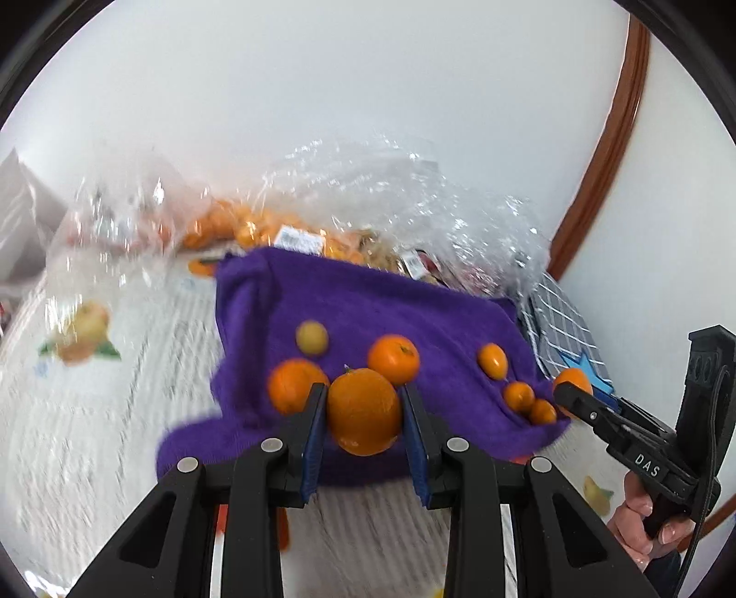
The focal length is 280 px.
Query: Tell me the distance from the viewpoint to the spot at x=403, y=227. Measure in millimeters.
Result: 387
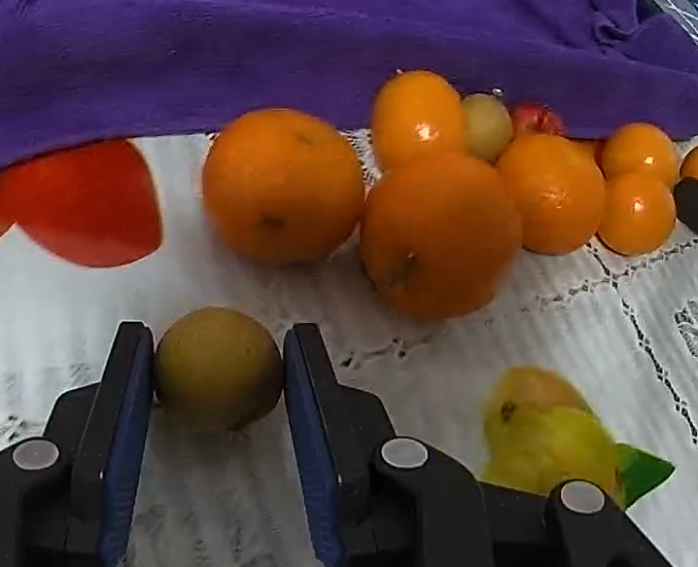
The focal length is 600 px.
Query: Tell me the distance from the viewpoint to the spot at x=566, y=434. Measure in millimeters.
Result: 156
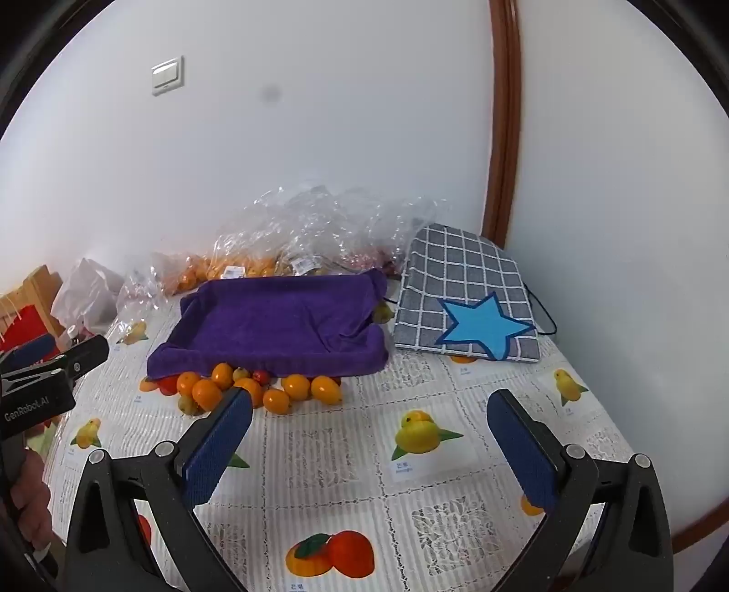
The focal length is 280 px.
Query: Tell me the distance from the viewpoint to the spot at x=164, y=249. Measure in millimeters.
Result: 592
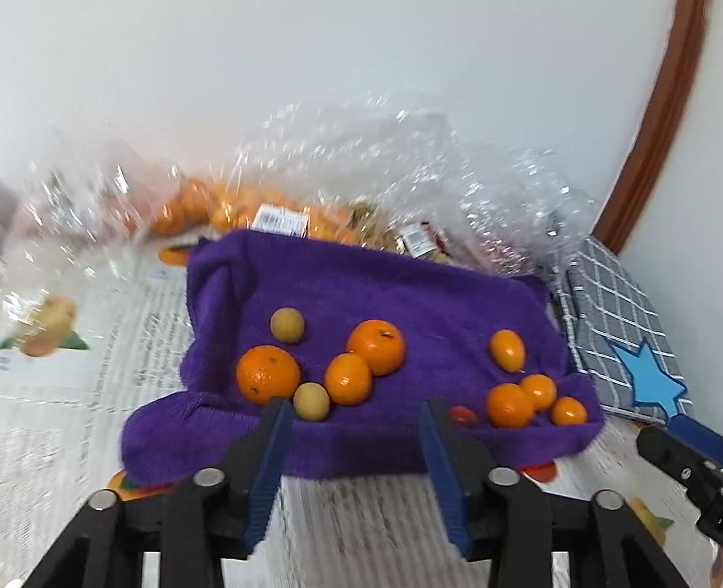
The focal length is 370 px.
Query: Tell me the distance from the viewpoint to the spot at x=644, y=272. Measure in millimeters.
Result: 580
